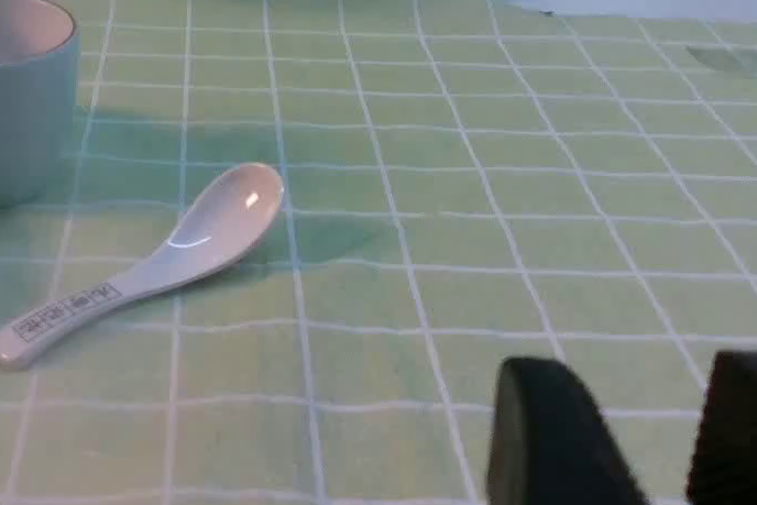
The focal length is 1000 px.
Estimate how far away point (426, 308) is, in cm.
39.2
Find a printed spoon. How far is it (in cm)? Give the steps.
Pixel: (153, 264)
Opposite edges: (17, 367), (282, 180)
Size in pixels = sqrt((282 - 17)**2 + (367 - 180)**2) = 324 px
Physical size ~ 13.1 cm
Depth = focal length * physical size / size in pixels = 1000 * 13.1 / 324 = 40.4 cm
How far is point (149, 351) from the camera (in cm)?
36.2
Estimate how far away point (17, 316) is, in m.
0.38
